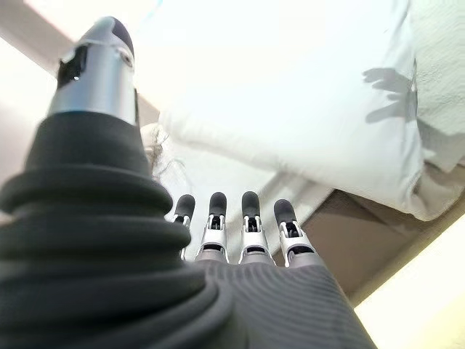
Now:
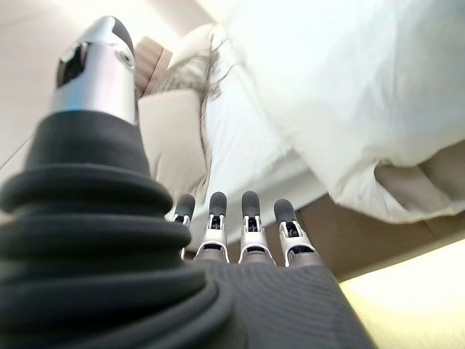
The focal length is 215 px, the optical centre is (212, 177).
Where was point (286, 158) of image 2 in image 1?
hidden
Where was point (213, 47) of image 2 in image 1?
[159, 142]
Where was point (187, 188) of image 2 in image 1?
hidden
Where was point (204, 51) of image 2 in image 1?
[151, 146]
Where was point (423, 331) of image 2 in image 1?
out of view
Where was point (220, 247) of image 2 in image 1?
on the gripper
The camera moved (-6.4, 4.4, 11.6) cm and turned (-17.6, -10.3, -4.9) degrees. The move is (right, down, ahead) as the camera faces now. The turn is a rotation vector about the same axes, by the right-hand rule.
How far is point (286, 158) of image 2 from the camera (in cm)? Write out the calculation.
In image 1: hidden, so can't triangulate
Estimated depth: about 48.4 cm
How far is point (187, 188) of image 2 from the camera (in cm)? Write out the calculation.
In image 1: hidden, so can't triangulate
Estimated depth: about 68.6 cm
